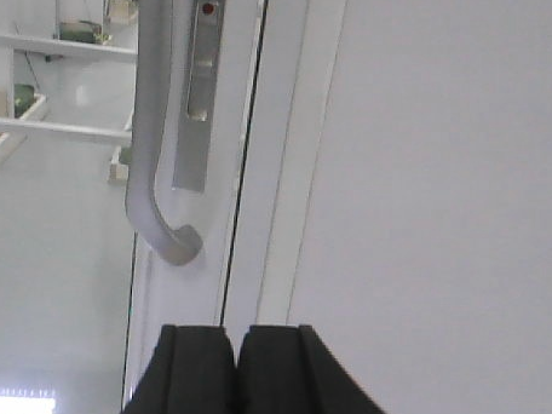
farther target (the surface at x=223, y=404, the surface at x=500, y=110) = The surface at x=500, y=110.
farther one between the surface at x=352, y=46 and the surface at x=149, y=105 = The surface at x=352, y=46.
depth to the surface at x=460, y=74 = 53.0 cm.
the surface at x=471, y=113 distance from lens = 54.4 cm.
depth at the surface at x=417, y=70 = 52.4 cm.
